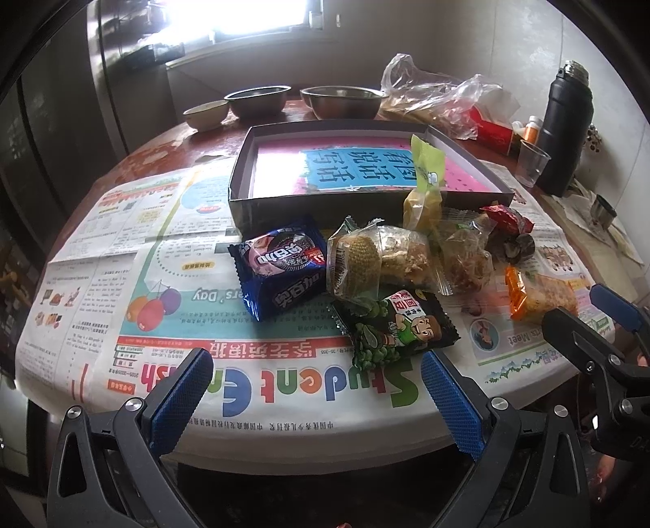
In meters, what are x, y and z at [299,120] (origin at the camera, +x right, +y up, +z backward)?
(-0.044, 0.346, -0.470)

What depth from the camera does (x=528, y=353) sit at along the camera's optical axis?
13.9cm

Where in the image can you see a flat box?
(240,178)

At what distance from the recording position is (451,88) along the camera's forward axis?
344 mm

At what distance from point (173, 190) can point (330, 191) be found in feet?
0.711

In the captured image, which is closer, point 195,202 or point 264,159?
point 195,202

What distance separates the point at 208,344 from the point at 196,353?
59 mm

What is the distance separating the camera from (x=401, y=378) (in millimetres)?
138

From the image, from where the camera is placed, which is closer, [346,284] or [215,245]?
[346,284]

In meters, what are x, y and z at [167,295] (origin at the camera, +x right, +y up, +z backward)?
(-0.123, -0.014, -0.177)

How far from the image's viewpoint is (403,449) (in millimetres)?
118

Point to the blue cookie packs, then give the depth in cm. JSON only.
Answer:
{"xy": [280, 264], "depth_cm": 15.9}

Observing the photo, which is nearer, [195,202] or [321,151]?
[195,202]

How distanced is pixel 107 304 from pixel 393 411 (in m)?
0.247

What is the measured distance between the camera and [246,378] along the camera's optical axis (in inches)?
5.46

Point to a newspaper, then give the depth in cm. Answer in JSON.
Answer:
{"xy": [162, 308], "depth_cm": 16.9}

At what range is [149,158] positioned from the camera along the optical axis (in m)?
0.399

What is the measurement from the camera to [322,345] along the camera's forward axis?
0.155 m

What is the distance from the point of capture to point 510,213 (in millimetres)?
172

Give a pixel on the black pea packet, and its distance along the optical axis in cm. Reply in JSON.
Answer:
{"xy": [396, 329], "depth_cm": 13.7}
